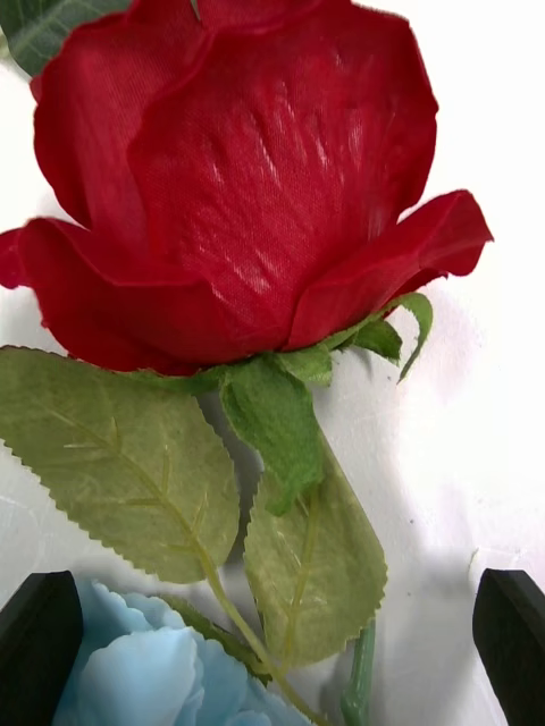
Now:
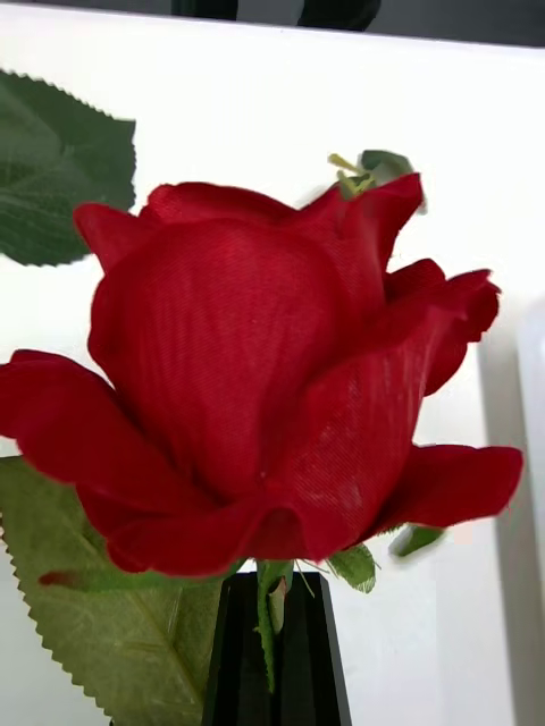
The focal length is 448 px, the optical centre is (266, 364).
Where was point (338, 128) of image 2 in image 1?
out of view
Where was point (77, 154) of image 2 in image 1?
out of view
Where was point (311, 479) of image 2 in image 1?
moved
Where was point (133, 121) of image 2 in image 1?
out of view
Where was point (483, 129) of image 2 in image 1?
out of view
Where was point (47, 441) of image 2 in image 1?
on the gripper
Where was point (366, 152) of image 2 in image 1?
out of view
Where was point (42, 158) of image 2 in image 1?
out of view
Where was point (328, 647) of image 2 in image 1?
on the gripper
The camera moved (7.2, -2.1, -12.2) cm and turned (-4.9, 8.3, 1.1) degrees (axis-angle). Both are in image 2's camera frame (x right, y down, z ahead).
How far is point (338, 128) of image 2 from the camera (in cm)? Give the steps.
In image 1: out of view, so can't triangulate
Depth: about 27.2 cm
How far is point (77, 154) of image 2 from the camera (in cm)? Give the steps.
In image 1: out of view, so can't triangulate
Depth: about 22.3 cm
